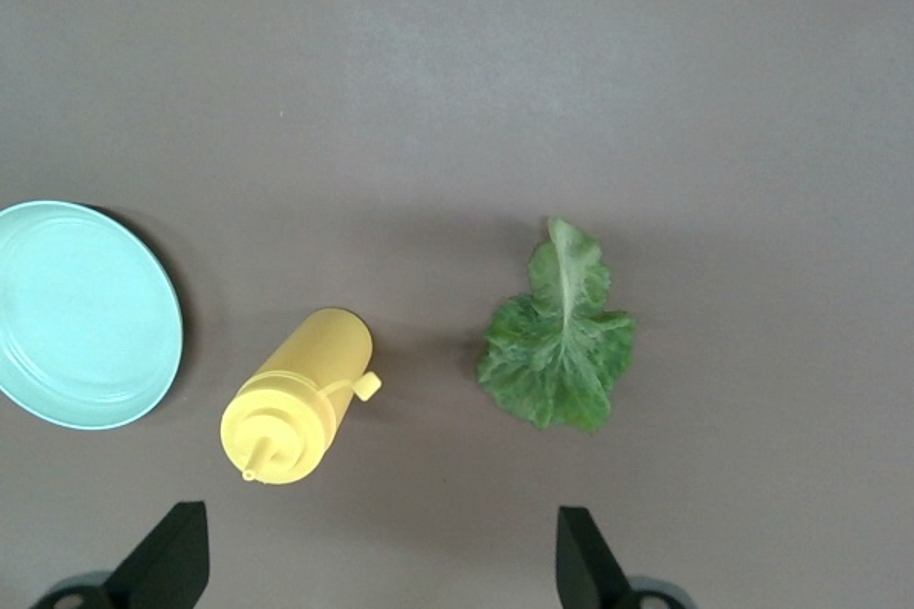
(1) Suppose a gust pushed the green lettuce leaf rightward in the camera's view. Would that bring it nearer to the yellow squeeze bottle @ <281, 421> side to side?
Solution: no
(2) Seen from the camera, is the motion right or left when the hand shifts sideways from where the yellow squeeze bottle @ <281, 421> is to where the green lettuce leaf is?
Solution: right
